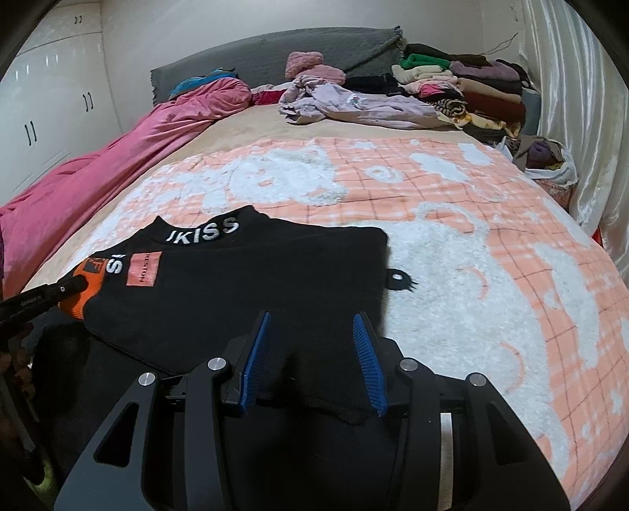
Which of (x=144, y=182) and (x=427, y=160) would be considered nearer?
(x=427, y=160)

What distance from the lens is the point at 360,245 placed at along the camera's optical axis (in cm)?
21.4

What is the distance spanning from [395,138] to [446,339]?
52.4 centimetres

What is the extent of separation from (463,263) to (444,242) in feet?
0.109

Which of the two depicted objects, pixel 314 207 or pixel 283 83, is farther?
pixel 283 83

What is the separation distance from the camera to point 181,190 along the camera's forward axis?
0.406m

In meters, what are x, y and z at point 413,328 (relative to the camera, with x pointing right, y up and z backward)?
(0.077, -0.053, -0.168)

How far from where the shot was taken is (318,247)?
21.8 centimetres

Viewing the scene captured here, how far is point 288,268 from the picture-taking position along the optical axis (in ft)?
0.679

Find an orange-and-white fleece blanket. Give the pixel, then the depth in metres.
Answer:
(472, 256), 0.211 metres

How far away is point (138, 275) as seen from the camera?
21.7cm

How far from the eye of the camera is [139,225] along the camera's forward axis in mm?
332

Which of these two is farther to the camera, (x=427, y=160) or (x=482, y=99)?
(x=482, y=99)

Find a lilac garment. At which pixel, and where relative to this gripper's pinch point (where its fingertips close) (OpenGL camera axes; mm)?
[354, 106], offset (143, 563, -578)

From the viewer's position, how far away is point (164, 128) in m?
0.696

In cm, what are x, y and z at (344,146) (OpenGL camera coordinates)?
(7.0, 24.7, -48.7)

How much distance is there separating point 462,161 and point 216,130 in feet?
3.046

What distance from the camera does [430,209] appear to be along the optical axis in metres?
0.275

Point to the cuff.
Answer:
(85, 289)

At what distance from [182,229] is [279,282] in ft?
0.526
